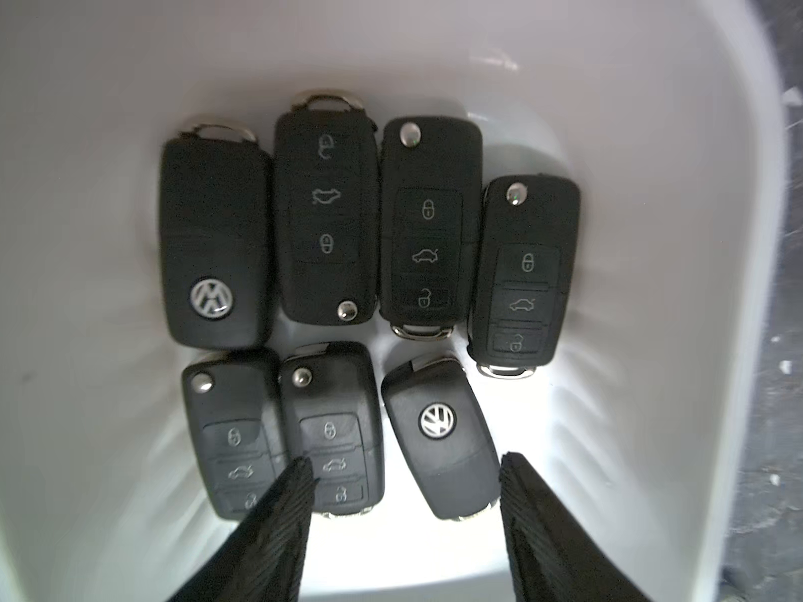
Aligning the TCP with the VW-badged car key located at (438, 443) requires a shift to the right.
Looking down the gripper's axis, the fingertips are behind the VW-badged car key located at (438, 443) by 0.023 m.
